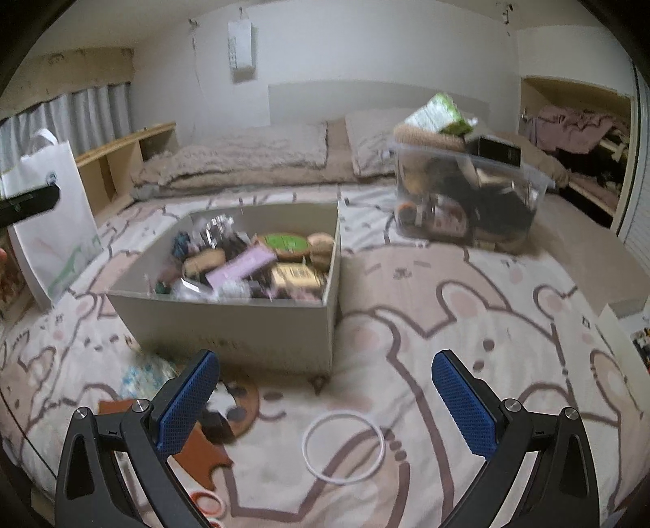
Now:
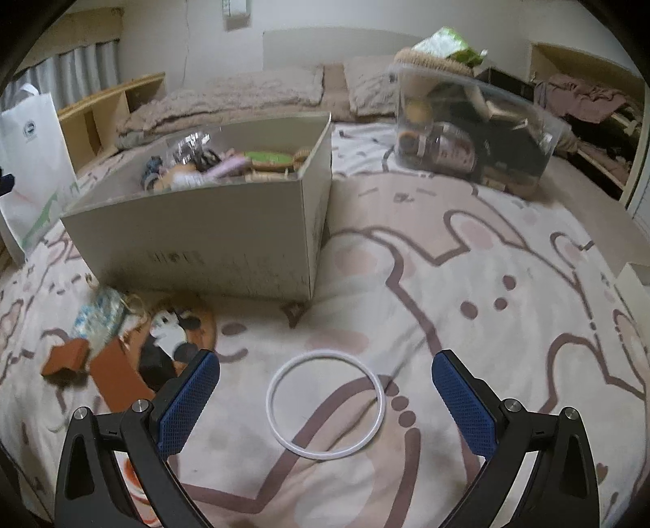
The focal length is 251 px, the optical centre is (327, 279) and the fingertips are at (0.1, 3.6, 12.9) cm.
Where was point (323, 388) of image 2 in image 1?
[342, 437]
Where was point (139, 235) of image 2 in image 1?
[191, 325]
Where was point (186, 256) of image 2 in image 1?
[234, 344]
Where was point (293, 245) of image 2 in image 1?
[319, 342]
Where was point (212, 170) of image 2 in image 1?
[242, 260]
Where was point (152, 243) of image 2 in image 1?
[202, 332]
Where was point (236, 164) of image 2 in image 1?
[264, 260]
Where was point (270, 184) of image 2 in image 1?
[303, 308]
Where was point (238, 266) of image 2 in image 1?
[276, 353]
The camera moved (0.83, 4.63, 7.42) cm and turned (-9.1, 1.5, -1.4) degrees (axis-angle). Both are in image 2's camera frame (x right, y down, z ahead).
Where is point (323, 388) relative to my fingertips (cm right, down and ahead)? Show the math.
Match in image 1: (342, 437)
Lens distortion: too large to triangulate
Estimated depth ≈ 16.5 cm
Right of the camera ≈ -0.3 cm
Down from the camera ≈ 7.7 cm
Offset = (right, down, depth) - fingertips = (-0.3, 7.7, 16.5) - (0.1, 3.6, 12.9) = (-0.4, 4.1, 3.6) cm
Is that point where the fingertips would close? no
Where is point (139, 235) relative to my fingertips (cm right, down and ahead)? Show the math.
Match in image 1: (191, 325)
Lens distortion: too large to triangulate
Estimated depth ≈ 17.0 cm
Right of the camera ≈ -16.2 cm
Down from the camera ≈ -3.8 cm
Offset = (right, down, depth) - fingertips = (-16.2, -3.8, 17.0) - (0.1, 3.6, 12.9) = (-16.3, -7.4, 4.1) cm
Is that point where the fingertips would close? no
